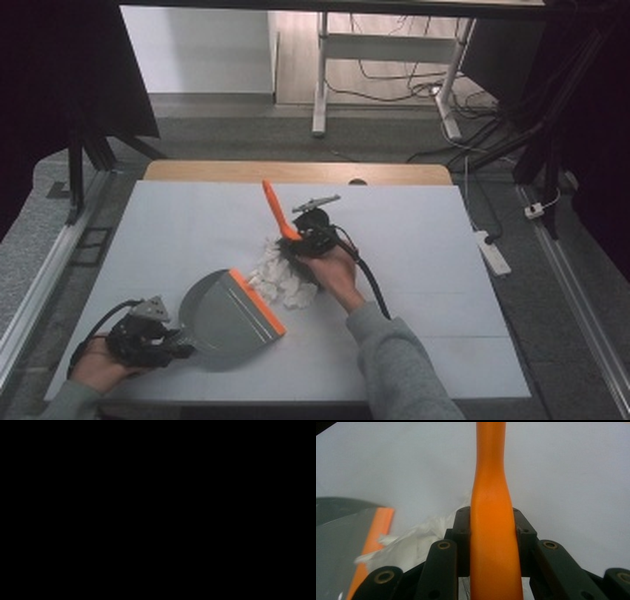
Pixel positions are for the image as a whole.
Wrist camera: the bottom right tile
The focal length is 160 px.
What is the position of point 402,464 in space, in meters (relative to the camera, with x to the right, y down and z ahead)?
(-0.093, -0.062, 0.213)

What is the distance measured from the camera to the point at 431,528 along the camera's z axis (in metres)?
0.16

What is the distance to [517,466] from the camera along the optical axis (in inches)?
7.17

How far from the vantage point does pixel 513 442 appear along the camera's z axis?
19.9 cm

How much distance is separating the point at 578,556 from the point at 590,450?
0.396ft

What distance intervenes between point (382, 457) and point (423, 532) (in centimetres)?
14.0

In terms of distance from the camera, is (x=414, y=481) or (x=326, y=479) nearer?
(x=414, y=481)

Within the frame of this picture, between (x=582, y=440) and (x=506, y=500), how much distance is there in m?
0.16

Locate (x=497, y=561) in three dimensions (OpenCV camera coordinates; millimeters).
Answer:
(11, 23, 71)

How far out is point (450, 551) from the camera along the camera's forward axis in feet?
0.22

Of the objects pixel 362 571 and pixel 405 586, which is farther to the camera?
pixel 362 571

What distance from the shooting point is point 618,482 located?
0.15 m

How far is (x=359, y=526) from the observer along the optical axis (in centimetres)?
17.9

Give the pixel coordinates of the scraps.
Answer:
[412,544]

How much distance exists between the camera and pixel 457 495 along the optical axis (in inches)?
6.99

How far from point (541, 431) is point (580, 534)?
135 mm

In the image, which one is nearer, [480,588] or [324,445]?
[480,588]

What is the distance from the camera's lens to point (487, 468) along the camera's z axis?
9.4 cm
